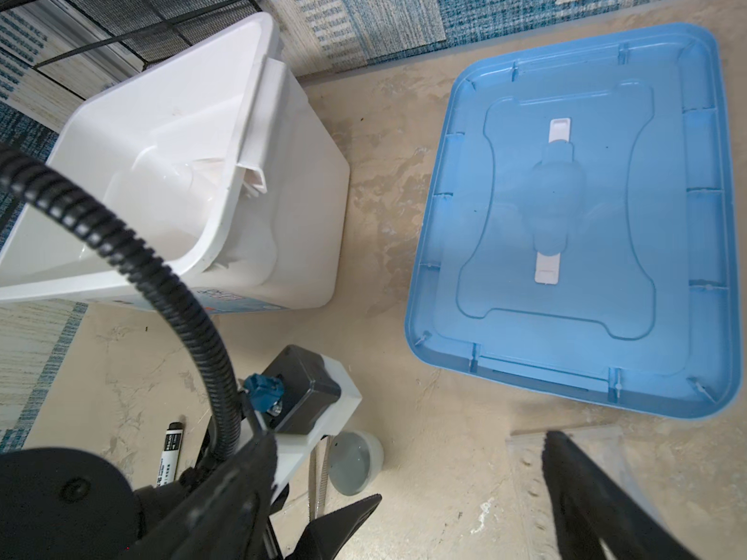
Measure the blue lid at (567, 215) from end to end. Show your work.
Physical size ≈ 33.8 cm
Opposite edges: (560, 44), (576, 399)
Size in the image = sqrt((576 - 560)^2 + (399 - 44)^2) = 355 px
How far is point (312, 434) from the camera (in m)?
0.171
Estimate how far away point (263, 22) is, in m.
0.277
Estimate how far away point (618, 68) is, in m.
0.322
